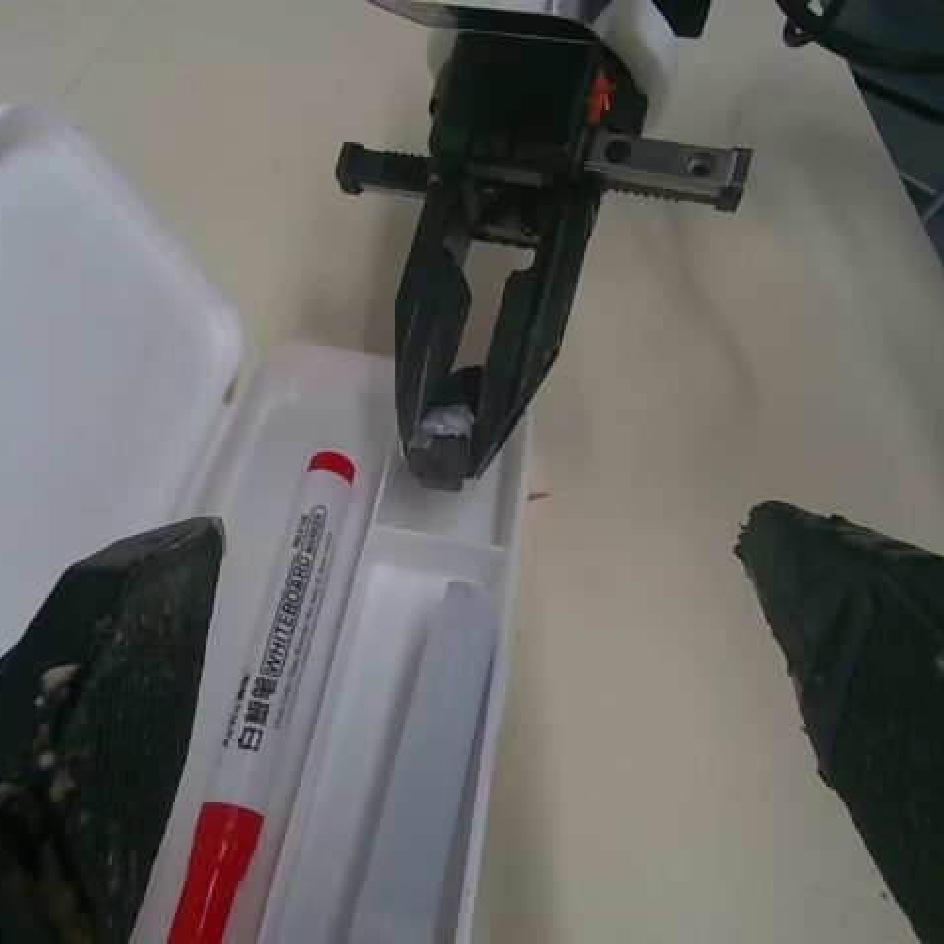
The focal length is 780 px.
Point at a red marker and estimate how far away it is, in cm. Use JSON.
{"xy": [233, 815], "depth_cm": 16.4}
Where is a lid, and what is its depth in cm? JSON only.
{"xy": [18, 354], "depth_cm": 17.1}
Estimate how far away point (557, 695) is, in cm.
19.8
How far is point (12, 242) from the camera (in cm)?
17.2
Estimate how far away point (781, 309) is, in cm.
28.7
